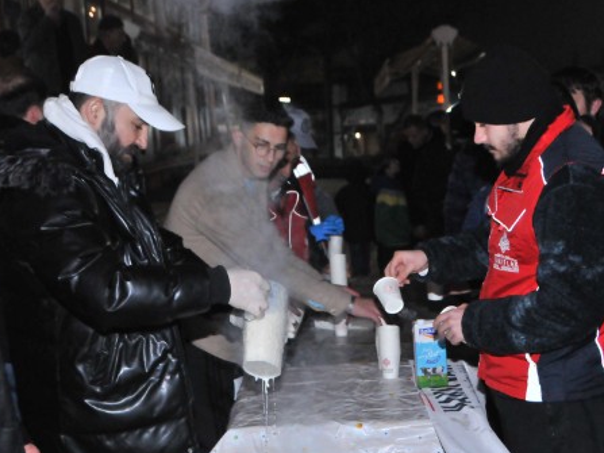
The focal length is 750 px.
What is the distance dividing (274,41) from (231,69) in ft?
17.5

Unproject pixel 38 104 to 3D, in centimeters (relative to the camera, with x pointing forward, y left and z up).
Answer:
(455, 155, 72)

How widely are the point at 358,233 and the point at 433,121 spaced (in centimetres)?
159

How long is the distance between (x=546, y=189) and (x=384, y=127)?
23.9m

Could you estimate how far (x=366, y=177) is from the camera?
384 inches

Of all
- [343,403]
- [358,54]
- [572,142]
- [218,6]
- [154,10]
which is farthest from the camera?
[358,54]

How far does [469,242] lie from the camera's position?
3.01 meters

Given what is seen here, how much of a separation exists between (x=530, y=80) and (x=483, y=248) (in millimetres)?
862

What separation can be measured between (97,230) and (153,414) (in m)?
0.66

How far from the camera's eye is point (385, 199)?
8132 mm

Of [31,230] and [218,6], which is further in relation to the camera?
[218,6]

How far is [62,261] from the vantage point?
92.4 inches

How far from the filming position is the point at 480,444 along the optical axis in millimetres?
2561

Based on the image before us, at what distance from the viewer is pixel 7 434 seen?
2.06m

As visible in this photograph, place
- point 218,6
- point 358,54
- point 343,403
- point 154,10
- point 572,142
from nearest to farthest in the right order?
point 572,142, point 343,403, point 218,6, point 154,10, point 358,54

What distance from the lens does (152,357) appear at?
258 centimetres

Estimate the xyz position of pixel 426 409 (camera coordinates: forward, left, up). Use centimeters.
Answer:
(265, -44, -65)

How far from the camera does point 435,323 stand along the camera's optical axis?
2.61 metres

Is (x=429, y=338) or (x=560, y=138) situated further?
(x=429, y=338)

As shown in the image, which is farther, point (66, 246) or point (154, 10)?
point (154, 10)

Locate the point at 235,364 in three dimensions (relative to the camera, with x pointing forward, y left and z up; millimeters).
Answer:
(3545, 308, -645)

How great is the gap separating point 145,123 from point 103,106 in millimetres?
173

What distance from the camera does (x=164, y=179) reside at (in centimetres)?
1441
